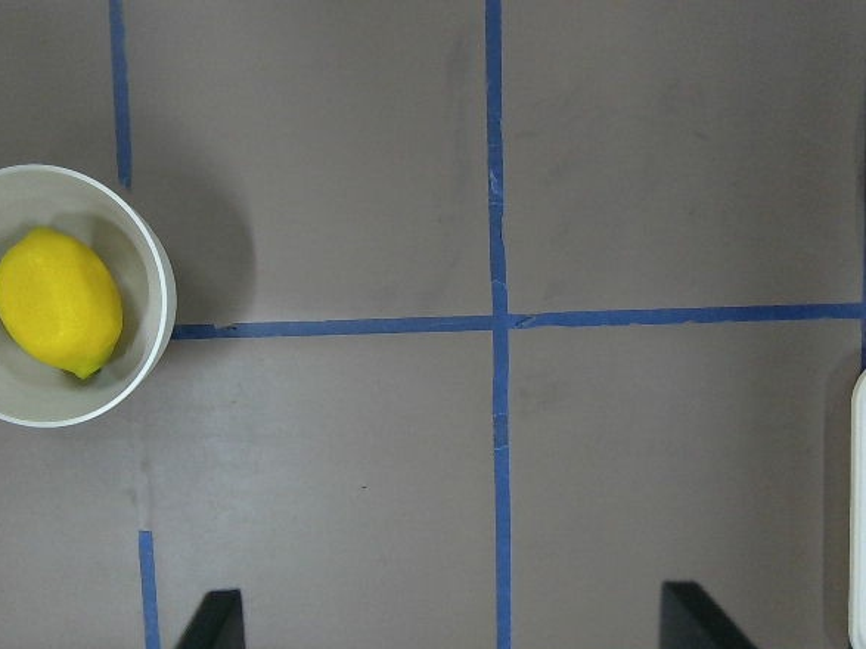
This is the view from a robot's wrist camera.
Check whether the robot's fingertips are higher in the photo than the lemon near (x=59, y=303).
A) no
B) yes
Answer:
A
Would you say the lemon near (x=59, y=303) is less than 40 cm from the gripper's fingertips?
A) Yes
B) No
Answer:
A
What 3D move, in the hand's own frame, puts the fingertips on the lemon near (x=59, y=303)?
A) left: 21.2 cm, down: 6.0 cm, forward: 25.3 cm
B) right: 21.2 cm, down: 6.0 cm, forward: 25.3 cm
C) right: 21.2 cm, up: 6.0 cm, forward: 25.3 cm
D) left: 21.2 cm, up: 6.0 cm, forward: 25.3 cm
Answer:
D
